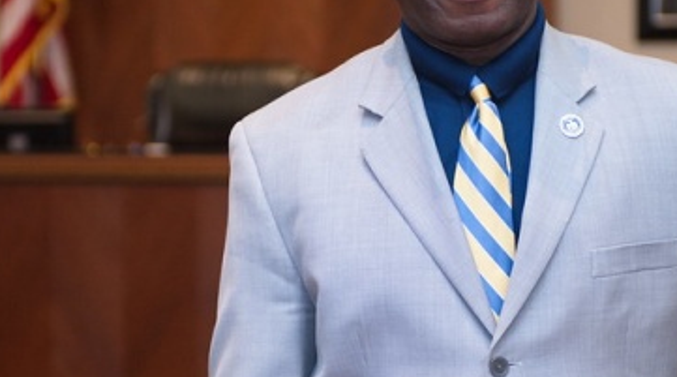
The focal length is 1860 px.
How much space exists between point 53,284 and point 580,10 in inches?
133

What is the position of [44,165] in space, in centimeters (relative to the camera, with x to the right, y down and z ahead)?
(-100, -8, 638)

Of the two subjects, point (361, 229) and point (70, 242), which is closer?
point (361, 229)

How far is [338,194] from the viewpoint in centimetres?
197

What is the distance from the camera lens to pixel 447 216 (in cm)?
192

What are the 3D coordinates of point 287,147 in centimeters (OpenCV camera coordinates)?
(-5, -4, 202)

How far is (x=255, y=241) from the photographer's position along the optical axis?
1993 mm

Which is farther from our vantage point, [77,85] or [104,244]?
[77,85]

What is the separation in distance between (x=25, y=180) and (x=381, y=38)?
2.93 metres

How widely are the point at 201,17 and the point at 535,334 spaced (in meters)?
7.29

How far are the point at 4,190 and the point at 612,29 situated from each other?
3416mm

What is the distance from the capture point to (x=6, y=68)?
880cm

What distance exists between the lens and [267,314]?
77.9 inches

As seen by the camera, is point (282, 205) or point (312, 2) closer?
point (282, 205)

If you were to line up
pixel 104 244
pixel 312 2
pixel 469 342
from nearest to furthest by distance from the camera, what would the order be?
pixel 469 342, pixel 104 244, pixel 312 2

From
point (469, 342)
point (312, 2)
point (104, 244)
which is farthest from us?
point (312, 2)

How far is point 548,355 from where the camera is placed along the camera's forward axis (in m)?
1.88

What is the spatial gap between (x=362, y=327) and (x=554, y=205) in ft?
0.76

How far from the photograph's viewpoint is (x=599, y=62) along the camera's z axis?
2.03m

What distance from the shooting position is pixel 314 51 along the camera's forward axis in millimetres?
8948

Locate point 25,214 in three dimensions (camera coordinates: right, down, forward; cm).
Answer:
(-106, 9, 638)

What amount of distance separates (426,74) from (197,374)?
422 cm

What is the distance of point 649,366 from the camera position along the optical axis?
76.2 inches
